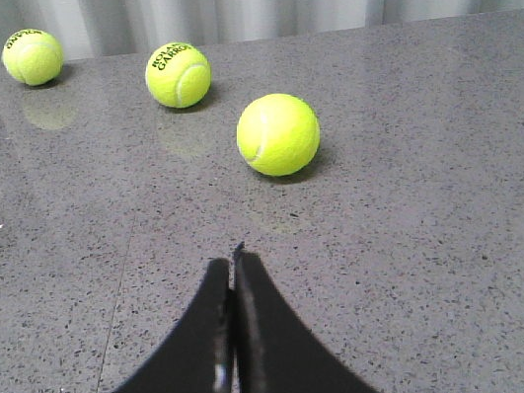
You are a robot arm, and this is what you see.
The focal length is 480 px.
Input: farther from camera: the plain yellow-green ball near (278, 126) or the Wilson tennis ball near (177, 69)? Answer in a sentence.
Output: The Wilson tennis ball, it's more distant.
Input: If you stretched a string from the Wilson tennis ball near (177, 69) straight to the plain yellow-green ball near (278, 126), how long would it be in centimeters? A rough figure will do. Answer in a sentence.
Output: It's about 15 centimetres.
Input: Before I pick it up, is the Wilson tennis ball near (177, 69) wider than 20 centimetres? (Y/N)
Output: N.
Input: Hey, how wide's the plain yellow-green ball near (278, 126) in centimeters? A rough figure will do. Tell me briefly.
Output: 6 centimetres, roughly.
